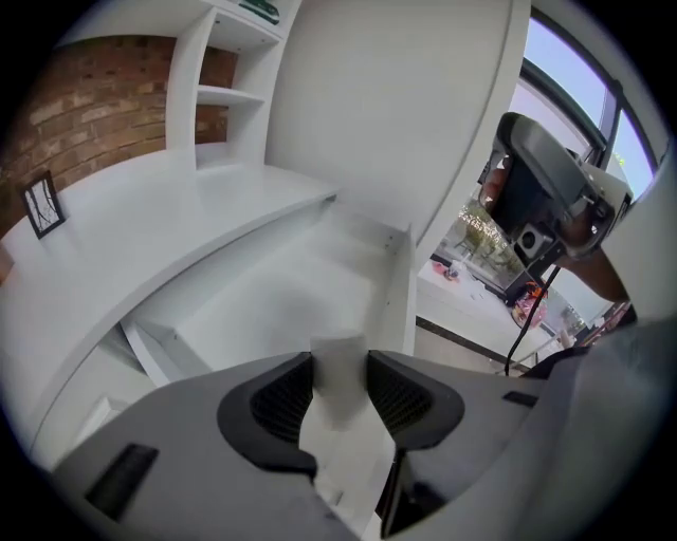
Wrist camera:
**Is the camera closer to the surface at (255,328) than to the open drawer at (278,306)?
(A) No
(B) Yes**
B

